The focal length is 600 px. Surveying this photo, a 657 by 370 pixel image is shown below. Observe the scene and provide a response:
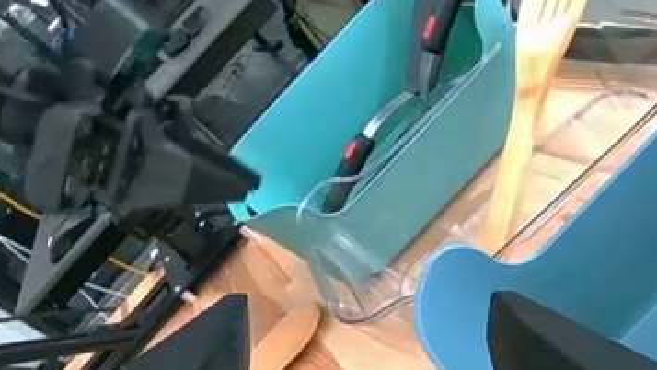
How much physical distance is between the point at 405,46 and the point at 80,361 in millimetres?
604

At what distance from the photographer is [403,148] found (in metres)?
0.45

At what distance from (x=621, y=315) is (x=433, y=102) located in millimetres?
317

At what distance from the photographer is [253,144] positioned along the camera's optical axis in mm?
599

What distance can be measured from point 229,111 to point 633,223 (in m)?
3.67

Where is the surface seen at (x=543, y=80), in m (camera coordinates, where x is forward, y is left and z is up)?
(0.373, -0.133, 0.065)

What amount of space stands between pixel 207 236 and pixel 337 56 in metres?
0.29

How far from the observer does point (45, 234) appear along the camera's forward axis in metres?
1.32

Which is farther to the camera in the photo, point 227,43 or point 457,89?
point 227,43

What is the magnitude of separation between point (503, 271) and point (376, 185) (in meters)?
0.18

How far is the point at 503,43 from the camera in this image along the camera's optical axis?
17.71 inches

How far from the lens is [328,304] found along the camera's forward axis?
1.701ft

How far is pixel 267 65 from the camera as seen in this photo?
3.99m

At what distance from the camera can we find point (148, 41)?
37.0cm

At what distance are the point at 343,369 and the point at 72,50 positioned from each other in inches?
11.52

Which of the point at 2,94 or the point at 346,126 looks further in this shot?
the point at 346,126

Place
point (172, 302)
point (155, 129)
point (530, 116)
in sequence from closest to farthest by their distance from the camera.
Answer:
point (155, 129), point (530, 116), point (172, 302)

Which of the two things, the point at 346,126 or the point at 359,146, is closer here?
the point at 359,146

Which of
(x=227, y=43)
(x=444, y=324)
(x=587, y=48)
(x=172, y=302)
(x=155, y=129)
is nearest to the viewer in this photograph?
(x=444, y=324)

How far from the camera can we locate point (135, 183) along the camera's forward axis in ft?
1.14

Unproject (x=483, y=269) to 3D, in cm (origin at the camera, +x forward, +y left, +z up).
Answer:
(27.9, -7.3, -4.0)

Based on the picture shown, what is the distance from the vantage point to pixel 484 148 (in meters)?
0.48

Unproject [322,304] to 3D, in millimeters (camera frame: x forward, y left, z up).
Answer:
(528, 5, -107)
